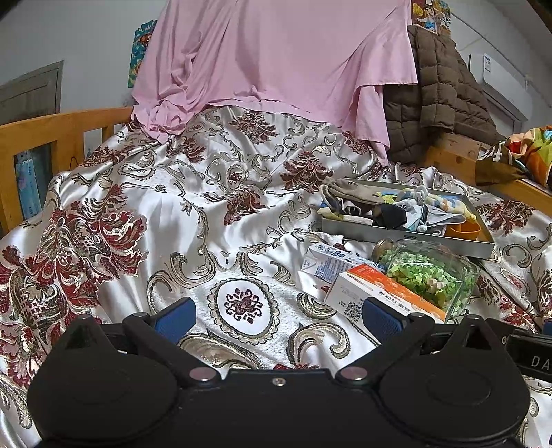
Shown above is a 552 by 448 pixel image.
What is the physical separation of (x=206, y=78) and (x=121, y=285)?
3.491 ft

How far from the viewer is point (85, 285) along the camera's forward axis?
170 millimetres

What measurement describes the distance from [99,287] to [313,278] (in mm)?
248

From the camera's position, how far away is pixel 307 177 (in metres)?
0.69

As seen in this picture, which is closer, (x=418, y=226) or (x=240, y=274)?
(x=240, y=274)

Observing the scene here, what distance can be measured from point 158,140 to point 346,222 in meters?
0.55

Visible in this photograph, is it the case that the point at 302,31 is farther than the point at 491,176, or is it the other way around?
the point at 302,31

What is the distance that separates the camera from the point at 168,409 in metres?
0.04

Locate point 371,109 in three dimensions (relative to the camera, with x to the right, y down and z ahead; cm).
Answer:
(35.4, -49.7, 85.6)

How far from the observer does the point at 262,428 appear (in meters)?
0.04

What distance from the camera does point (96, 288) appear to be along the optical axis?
0.18m

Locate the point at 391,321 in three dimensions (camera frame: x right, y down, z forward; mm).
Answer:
(46, 34, 96)

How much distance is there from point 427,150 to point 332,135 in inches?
15.82

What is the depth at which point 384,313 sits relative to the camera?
4.04 inches

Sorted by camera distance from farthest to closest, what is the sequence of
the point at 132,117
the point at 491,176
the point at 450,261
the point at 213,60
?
1. the point at 213,60
2. the point at 132,117
3. the point at 491,176
4. the point at 450,261

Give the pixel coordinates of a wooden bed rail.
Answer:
[41, 127]

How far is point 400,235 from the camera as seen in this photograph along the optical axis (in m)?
0.42

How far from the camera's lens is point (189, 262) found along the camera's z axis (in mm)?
285
